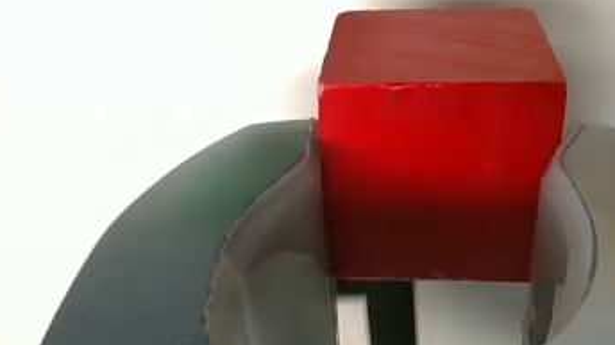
(1) What would you say the width of the red cube is? (in cm)
Solution: About 3.8 cm.
(2) What's the camera depth reading for the red cube? (in cm)
Solution: About 11.0 cm.
